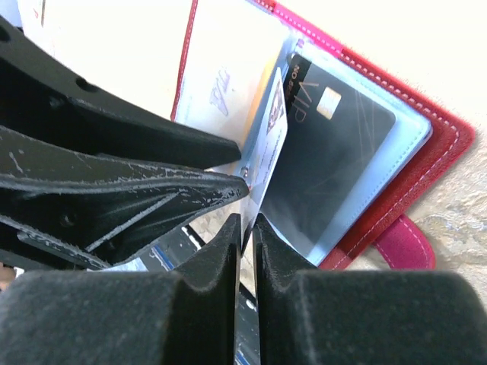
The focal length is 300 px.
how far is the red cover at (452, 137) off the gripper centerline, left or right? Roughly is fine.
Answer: right 3 in
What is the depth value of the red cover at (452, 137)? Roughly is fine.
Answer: 4 in
